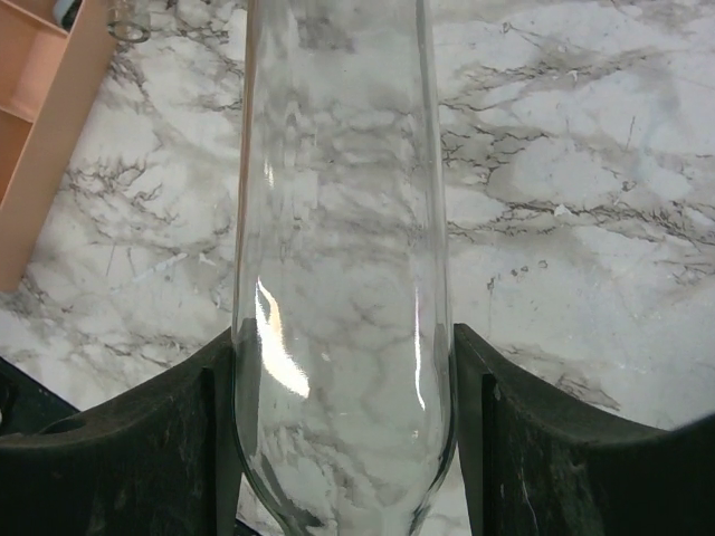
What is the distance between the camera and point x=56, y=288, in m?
about 0.457 m
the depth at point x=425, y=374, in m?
about 0.106 m
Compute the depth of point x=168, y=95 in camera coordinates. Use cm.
about 42.4 cm
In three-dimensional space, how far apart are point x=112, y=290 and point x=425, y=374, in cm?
about 40.1 cm
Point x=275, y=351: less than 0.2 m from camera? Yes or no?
yes
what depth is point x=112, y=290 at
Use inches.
about 17.1 in
